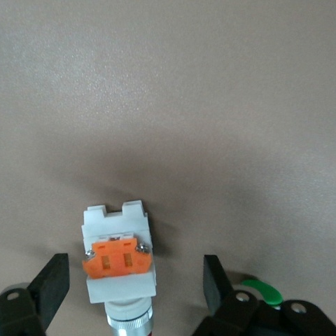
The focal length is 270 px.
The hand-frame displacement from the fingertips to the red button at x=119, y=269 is 0.008 m left, 0.010 m up and 0.017 m back.
